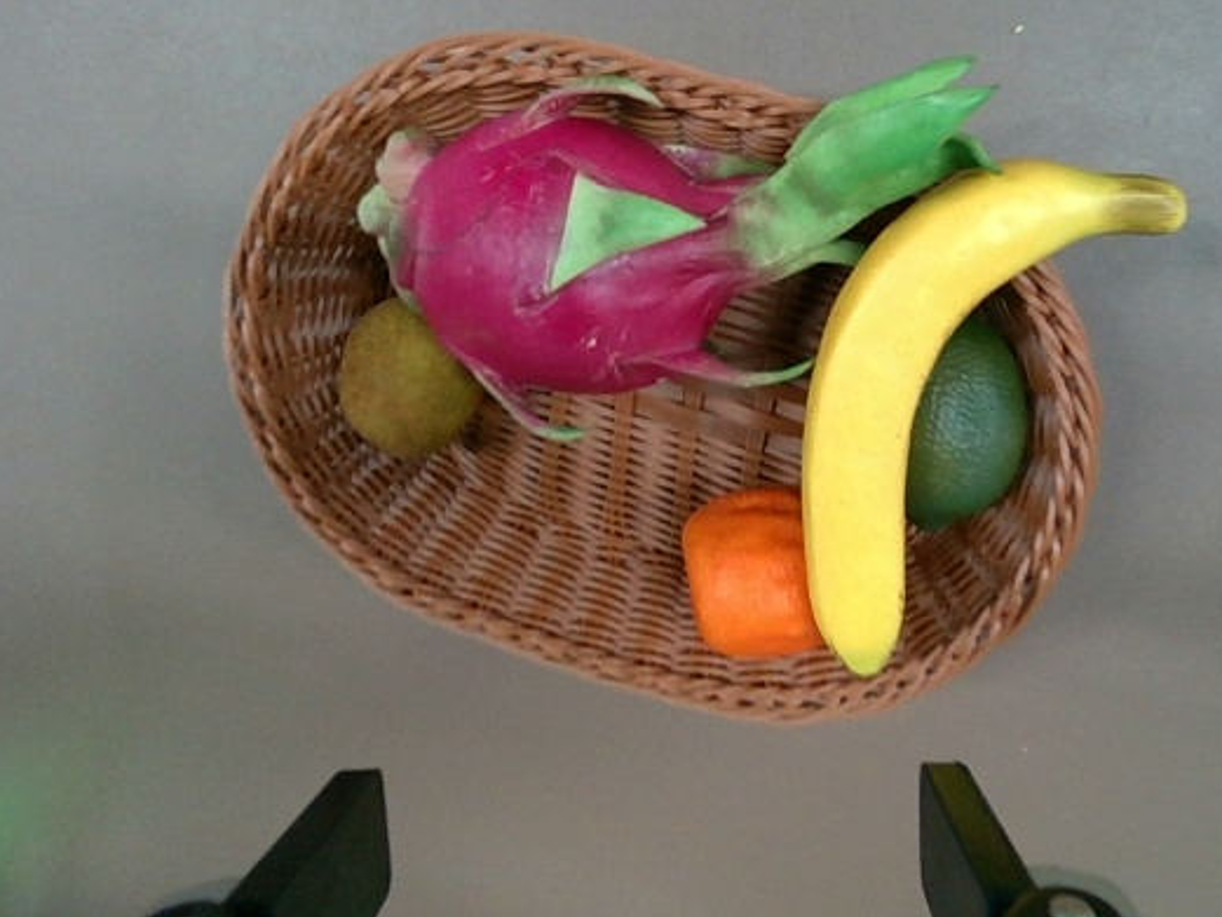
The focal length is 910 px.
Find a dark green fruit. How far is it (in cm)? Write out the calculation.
Pixel: (979, 425)
Opposite edges: (956, 520), (989, 323)
Apparent size = √((989 - 956)² + (520 - 323)²) = 200 px
Actual size ≈ 7.4 cm
Depth = focal length · actual size / apparent size = 910 · 7.4 / 200 = 33.7 cm
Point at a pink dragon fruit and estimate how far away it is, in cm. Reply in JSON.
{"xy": [557, 263], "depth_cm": 28.1}
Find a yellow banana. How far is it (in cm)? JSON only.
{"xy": [883, 413], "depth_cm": 29.5}
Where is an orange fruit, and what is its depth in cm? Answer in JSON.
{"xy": [749, 573], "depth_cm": 34.2}
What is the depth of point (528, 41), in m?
0.32
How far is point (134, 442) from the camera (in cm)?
45.8
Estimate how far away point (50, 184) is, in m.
0.42
